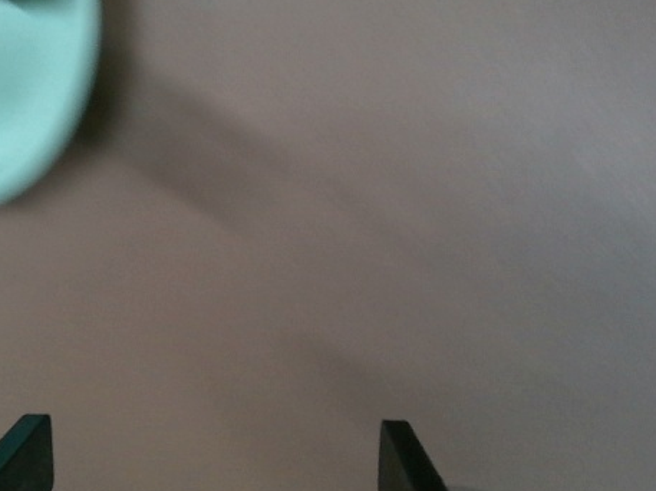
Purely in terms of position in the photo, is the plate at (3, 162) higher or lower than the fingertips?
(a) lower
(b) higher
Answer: b
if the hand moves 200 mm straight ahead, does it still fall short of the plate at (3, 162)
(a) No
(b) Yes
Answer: a
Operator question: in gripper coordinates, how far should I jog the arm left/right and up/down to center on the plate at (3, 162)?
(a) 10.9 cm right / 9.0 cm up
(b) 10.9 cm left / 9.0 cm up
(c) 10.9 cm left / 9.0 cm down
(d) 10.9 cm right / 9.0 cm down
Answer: b
